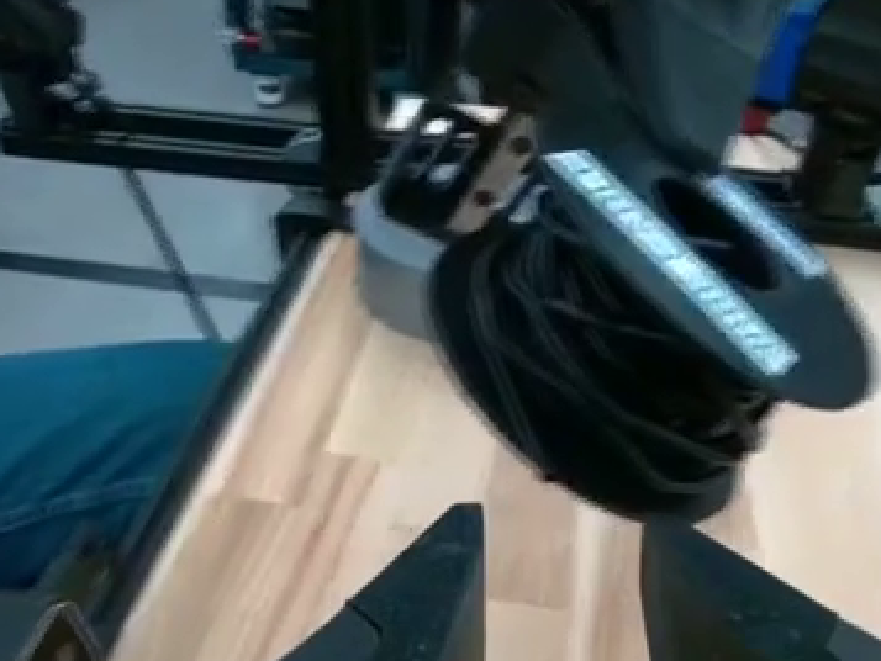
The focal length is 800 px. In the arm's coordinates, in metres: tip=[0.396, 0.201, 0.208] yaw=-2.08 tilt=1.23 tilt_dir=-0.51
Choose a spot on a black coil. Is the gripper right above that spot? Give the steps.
Black coil: at (623, 410)
Going straight down, the gripper lands: below the image
Offset right in the image: about 0.007 m
Offset up in the image: about 0.014 m
Image right, in the arm's axes = (cos(yaw), sin(yaw)) = (cos(-2.08), sin(-2.08)) = (-0.487, -0.873)
Image up, in the arm's axes = (-sin(yaw), cos(yaw)) = (0.873, -0.487)
Move = offset right * image right + offset up * image up = 0.007 * (-0.487, -0.873) + 0.014 * (0.873, -0.487) = (0.009, -0.013) m
Target = tip + move = (0.396, 0.201) + (0.009, -0.013) = (0.405, 0.188) m
Distance to move = sqrt(0.009^2 + (-0.013)^2) = 0.016 m
Lined up (within 0.02 m)? 0.016 < 0.02, so yes
